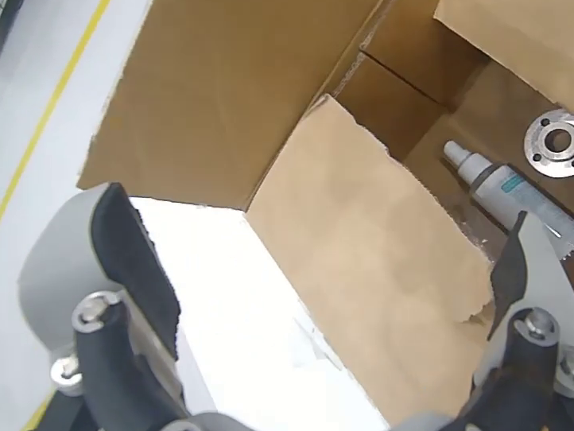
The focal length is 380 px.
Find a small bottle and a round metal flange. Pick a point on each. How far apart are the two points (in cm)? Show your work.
Small bottle: at (499, 188), depth ≈ 31.6 cm
Round metal flange: at (559, 145), depth ≈ 32.0 cm
Offset in the image plane ≈ 6.6 cm
Depth offset = 32.0 - 31.6 = 0.4 cm
Total distance = √(offset in the image plane² + depth offset²) = √(6.6² + 0.4²) = 6.6 cm
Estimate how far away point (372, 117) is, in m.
0.313
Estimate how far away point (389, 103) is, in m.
0.314
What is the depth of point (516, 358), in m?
0.076
